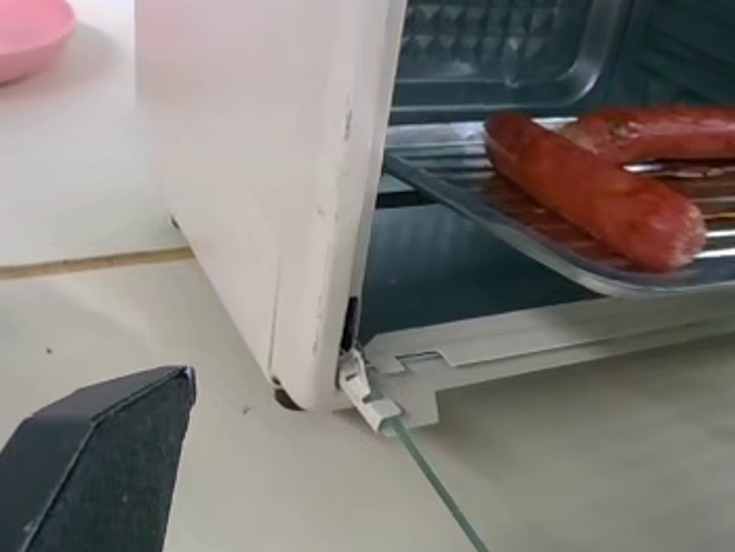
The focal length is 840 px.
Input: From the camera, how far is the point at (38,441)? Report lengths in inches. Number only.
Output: 2.9
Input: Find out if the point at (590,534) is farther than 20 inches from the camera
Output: No.
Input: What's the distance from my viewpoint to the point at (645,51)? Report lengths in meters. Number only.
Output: 0.459
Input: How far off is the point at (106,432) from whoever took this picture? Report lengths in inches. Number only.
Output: 3.0
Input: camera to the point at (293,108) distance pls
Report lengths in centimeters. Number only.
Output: 22.8
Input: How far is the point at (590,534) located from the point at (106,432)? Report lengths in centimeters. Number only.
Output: 21.1
